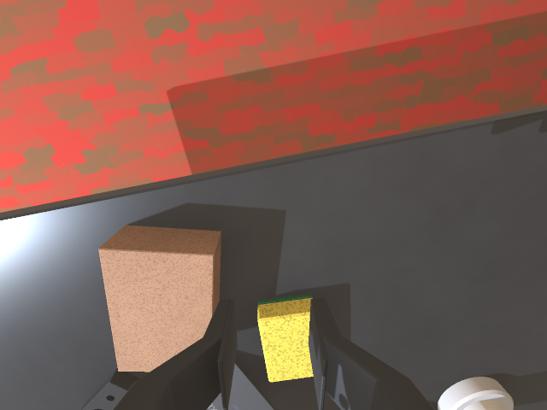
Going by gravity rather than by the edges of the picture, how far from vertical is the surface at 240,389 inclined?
67°
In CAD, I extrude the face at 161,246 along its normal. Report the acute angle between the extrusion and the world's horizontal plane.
0°
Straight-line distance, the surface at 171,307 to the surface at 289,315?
109 millimeters
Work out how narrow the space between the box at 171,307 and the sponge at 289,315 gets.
41 millimeters
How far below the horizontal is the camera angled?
69°
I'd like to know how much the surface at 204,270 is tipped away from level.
0°
